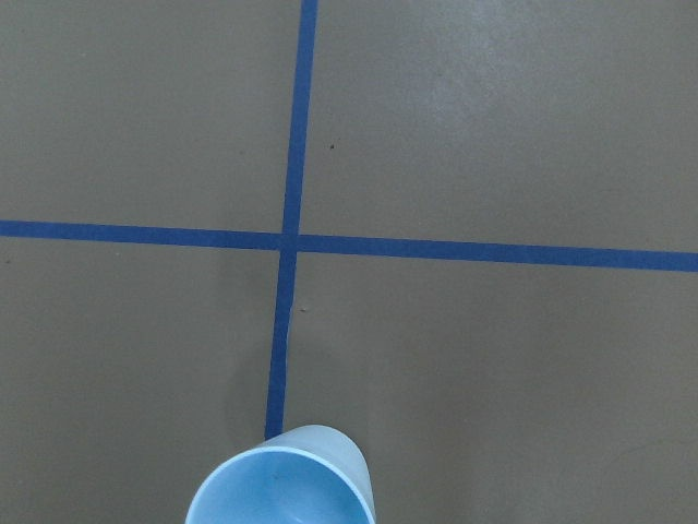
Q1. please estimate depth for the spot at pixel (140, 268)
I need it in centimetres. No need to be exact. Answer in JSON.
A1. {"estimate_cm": 30}

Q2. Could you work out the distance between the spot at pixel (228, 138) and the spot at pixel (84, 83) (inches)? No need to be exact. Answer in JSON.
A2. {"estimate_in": 4}

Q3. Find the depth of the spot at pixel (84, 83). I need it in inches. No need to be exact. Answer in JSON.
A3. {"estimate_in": 12}

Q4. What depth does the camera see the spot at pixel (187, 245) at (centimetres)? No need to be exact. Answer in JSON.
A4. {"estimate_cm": 30}

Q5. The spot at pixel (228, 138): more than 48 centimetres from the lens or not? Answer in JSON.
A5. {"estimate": false}

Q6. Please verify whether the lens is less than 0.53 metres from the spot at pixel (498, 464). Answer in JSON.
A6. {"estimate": true}

